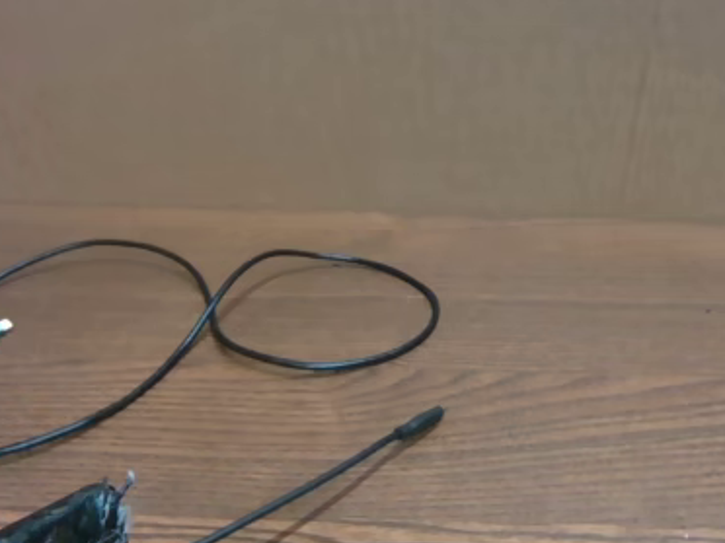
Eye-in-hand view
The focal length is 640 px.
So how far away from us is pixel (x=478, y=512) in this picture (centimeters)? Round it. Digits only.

30

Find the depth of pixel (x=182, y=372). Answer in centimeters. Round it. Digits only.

41

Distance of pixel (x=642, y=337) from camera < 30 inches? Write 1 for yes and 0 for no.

1

